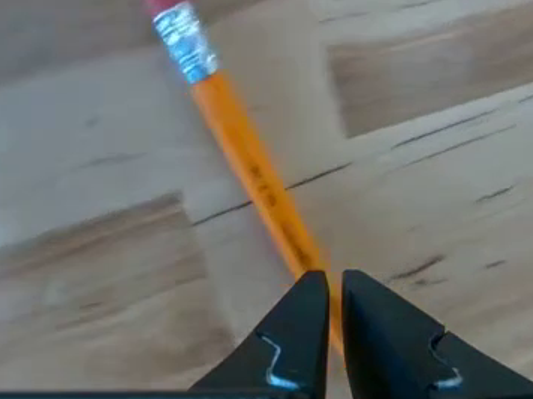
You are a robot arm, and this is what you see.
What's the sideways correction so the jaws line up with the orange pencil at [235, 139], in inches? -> 0.9 in to the left.
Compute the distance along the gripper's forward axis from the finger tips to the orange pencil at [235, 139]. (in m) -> 0.009 m.
